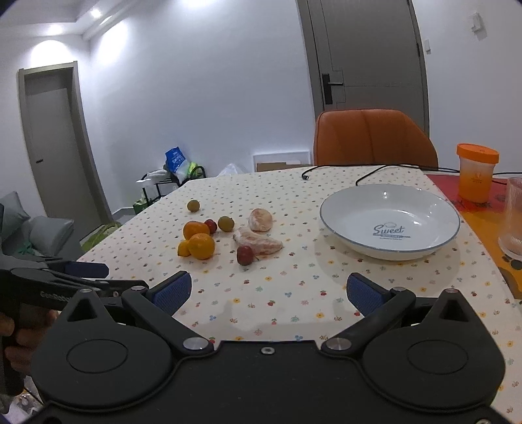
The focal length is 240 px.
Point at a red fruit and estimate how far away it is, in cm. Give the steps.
Position in the image: (245, 254)
Edges: (245, 245), (245, 265)
Apparent size = 265 - 245 = 20 px
True size ≈ 2.7 cm
Depth = focal length × true size / apparent size = 240 × 2.7 / 20 = 32.4 cm
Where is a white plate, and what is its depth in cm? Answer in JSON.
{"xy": [390, 221], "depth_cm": 34.9}
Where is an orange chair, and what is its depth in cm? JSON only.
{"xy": [373, 138], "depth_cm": 77.5}
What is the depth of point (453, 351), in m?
0.043
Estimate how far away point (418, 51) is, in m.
1.229
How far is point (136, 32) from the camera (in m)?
1.615
